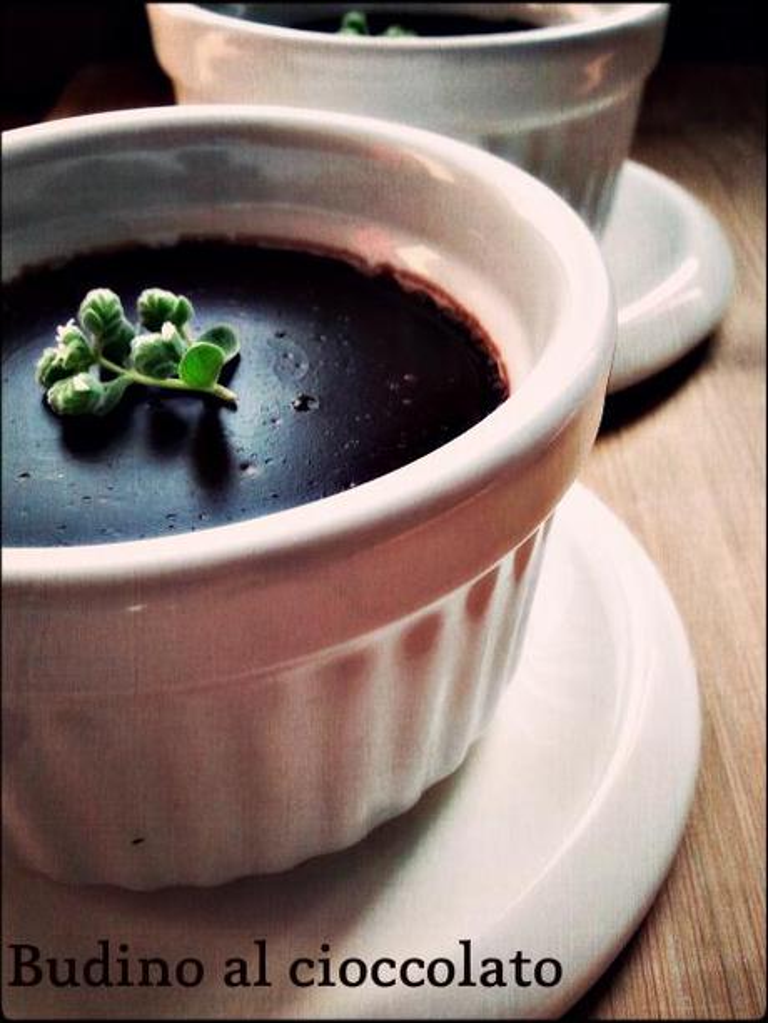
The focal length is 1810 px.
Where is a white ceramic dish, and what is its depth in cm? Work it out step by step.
Position in the image: (663, 272)
Endpoints: (658, 371), (663, 176)
Span in the image = √((663 − 658)² + (371 − 176)²) = 195 px
Physical span ≈ 4.6 cm
Distance from the camera = focal length × physical span ÷ span in the image = 1810 × 4.6 ÷ 195 = 42.7 cm
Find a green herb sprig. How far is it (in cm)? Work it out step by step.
Position in the image: (132, 352)
Endpoints: (35, 367), (237, 339)
Span in the image = √((237 − 35)² + (367 − 339)²) = 204 px
Physical span ≈ 3.2 cm
Distance from the camera = focal length × physical span ÷ span in the image = 1810 × 3.2 ÷ 204 = 28.4 cm
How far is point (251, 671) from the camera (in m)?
0.245
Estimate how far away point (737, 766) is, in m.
0.306
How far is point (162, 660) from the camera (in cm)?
23.9
